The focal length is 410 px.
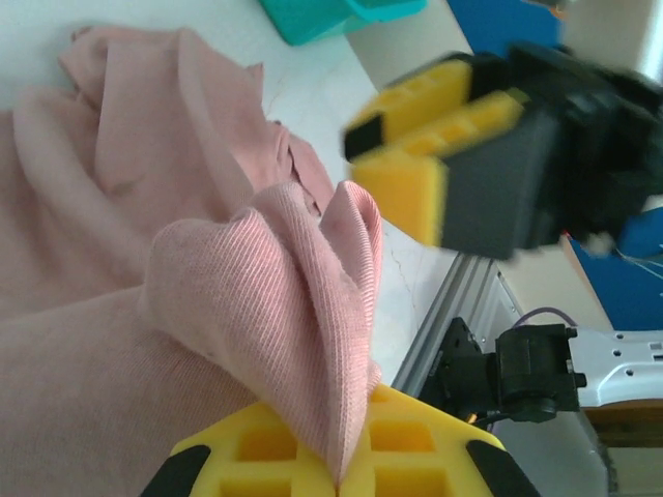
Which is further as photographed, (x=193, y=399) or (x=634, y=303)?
(x=634, y=303)

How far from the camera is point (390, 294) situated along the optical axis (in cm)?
46.6

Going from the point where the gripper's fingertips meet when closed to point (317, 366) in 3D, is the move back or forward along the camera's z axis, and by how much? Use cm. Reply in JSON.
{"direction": "back", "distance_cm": 2.3}

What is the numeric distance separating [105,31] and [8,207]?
14.1 cm

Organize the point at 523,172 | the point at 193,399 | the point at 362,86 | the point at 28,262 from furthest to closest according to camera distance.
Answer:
the point at 362,86
the point at 28,262
the point at 523,172
the point at 193,399

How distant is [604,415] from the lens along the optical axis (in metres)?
0.97

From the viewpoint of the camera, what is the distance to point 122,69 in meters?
0.25

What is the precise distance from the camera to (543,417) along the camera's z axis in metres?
0.39

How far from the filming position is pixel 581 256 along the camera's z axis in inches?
25.43

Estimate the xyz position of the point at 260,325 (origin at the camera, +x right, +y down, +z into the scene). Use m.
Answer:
(-0.012, 0.013, 0.070)

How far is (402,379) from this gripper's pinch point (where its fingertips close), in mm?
363

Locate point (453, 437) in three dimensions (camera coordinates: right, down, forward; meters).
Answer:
(0.019, 0.031, 0.065)

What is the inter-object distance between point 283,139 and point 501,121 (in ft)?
0.82

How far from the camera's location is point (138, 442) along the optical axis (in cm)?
10.3

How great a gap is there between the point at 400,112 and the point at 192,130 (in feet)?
0.48

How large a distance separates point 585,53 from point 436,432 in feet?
0.57

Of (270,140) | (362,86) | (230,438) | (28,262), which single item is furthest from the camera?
(362,86)

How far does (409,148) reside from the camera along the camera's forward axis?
5.74 inches

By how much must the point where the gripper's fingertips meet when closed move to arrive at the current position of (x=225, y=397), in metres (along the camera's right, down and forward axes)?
(-0.027, 0.001, 0.004)

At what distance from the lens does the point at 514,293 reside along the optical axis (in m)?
0.72

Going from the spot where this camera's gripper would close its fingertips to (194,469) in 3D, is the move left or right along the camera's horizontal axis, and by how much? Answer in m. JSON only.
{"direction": "left", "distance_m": 0.021}

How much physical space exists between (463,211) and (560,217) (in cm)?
4.5

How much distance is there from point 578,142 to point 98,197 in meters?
0.23

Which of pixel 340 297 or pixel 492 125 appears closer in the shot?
pixel 340 297

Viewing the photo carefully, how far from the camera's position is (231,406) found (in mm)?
97

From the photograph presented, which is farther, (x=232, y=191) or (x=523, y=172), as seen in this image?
(x=232, y=191)

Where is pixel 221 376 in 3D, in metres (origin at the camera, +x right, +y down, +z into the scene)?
(-0.027, 0.031, 0.097)
